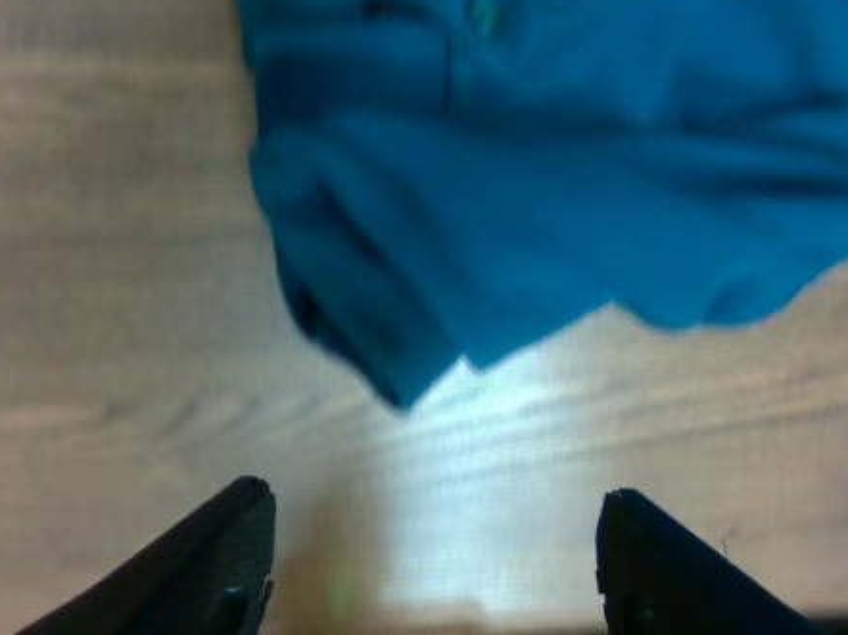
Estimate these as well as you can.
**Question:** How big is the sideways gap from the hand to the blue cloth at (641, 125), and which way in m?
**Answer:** right: 0.08

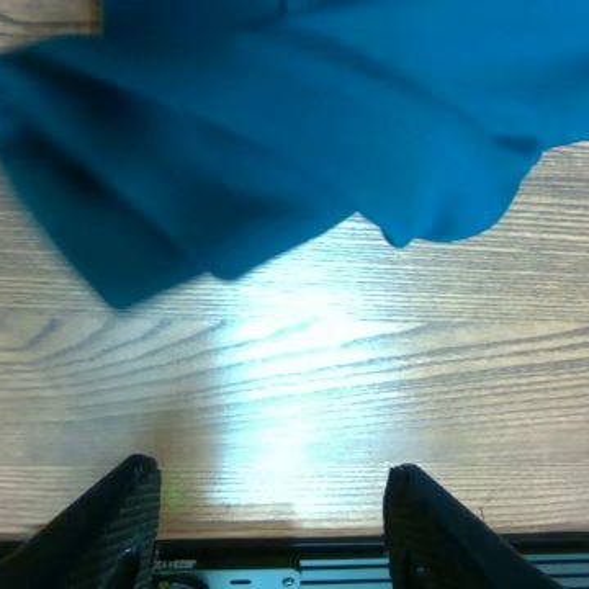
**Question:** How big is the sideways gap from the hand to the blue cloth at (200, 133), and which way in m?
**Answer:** left: 0.04

